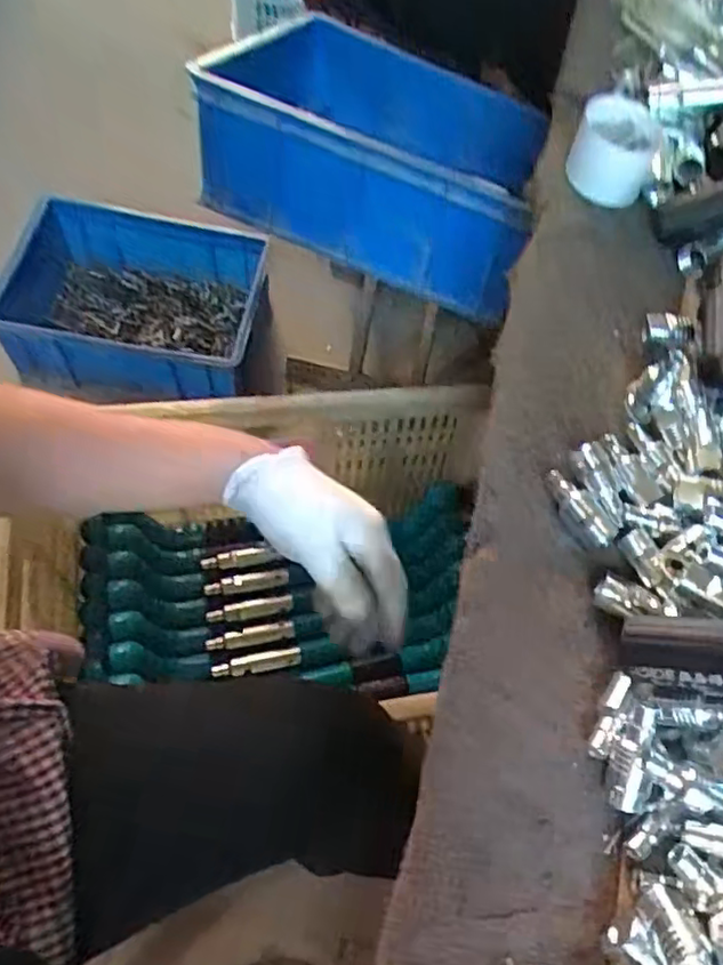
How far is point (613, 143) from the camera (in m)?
0.538
